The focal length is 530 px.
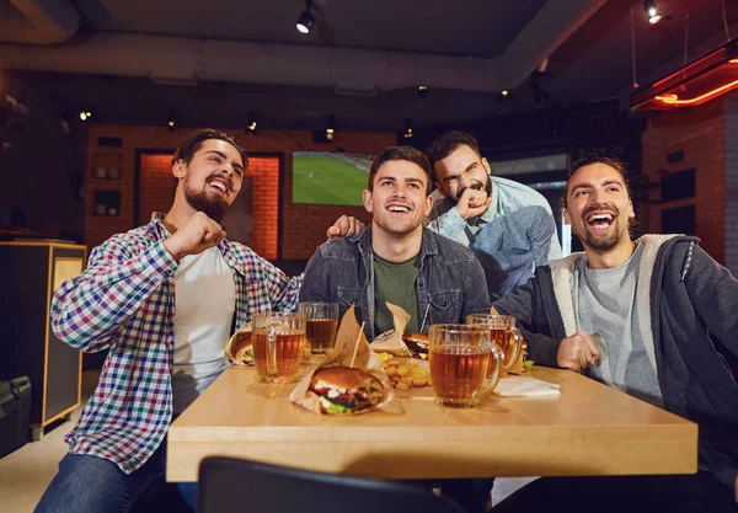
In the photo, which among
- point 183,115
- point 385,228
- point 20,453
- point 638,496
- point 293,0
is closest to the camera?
point 638,496

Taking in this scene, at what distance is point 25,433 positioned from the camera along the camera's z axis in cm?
343

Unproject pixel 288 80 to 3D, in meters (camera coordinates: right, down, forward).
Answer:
(-0.83, -1.82, 5.50)

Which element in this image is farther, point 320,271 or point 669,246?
point 320,271

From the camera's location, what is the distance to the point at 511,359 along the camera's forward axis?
127 centimetres

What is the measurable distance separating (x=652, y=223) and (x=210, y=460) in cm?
688

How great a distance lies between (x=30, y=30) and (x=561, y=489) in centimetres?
537

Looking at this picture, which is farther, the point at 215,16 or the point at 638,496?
the point at 215,16

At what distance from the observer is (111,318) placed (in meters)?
1.42

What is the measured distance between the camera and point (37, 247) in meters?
3.62

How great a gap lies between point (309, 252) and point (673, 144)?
16.6ft

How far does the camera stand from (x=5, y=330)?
140 inches

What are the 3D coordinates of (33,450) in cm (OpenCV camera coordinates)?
(-212, 123, 336)

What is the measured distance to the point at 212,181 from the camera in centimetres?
200

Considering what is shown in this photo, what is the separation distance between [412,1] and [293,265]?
3624 mm

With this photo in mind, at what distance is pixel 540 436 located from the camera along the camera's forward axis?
2.78 ft

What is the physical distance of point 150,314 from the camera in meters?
1.67

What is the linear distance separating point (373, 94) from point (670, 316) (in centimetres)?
460

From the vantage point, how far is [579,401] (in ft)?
3.41

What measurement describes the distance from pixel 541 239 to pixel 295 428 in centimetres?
222

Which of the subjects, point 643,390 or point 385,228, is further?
point 385,228

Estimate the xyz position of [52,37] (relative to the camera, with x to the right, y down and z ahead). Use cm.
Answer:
(-278, -192, 467)

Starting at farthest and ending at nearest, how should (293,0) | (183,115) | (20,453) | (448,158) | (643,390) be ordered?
(183,115) → (293,0) → (20,453) → (448,158) → (643,390)
